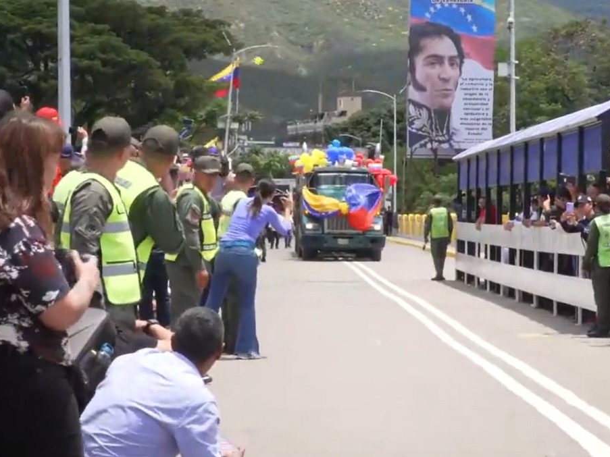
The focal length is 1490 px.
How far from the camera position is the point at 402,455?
359 inches

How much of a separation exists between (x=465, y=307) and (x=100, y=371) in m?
17.2

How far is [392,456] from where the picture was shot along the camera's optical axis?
908 cm

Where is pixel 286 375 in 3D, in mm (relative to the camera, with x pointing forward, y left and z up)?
(13326, 169, -1321)

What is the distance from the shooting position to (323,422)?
10484mm

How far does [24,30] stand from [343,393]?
105ft

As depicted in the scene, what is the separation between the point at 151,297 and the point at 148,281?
39cm

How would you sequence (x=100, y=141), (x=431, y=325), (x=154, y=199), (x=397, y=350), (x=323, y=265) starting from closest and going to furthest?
(x=100, y=141) → (x=154, y=199) → (x=397, y=350) → (x=431, y=325) → (x=323, y=265)

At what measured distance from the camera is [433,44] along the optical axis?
55828 mm

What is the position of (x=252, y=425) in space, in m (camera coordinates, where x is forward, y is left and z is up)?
(10.36, 0.37, -1.37)

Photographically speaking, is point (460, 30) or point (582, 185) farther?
point (460, 30)

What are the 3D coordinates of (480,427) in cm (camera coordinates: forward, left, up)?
(1024, -121, -138)

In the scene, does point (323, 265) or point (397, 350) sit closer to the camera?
point (397, 350)

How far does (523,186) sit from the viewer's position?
25203 mm

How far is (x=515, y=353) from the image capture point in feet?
50.8

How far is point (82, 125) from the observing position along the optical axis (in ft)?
140

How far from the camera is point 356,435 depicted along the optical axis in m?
9.88

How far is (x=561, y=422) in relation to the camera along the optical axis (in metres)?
10.4

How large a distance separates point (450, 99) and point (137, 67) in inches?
635

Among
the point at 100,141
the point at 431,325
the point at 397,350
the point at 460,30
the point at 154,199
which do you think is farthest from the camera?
the point at 460,30

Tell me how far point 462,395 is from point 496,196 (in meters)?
17.1

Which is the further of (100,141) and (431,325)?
(431,325)

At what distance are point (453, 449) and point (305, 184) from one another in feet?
110
